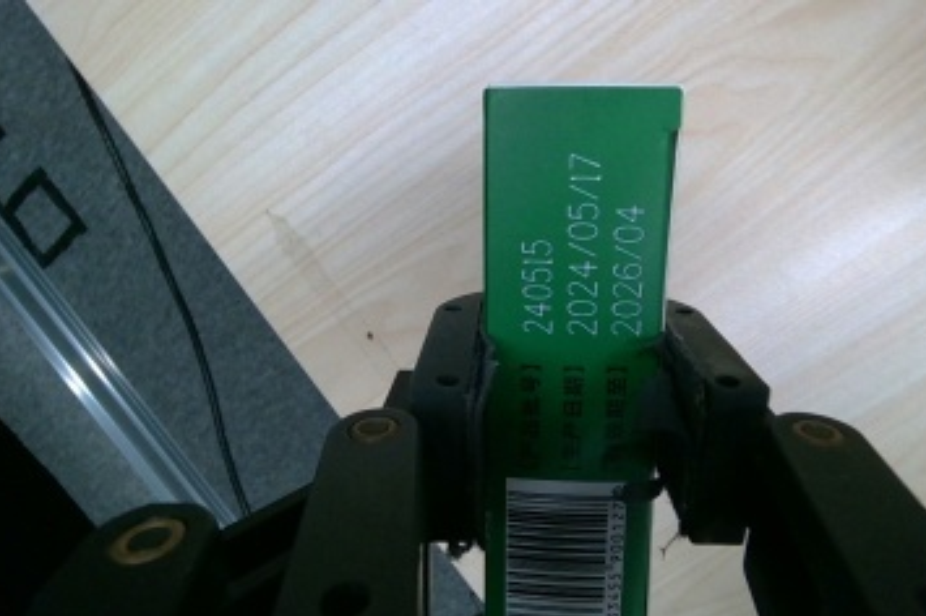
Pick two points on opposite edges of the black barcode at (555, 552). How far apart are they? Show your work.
True span ≈ 1.9 cm
Endpoints: (507, 552), (622, 552)
Span in pixels = 622 − 507 = 115 px
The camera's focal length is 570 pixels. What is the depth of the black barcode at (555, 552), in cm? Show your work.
Depth = focal length × true span / span in pixels = 570 × 1.9 / 115 = 9.4 cm
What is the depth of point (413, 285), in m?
0.24
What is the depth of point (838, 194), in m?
0.22
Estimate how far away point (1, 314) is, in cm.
95.8
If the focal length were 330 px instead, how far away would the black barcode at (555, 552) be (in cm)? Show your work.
Depth = focal length × true span / span in pixels = 330 × 1.9 / 115 = 5.5 cm
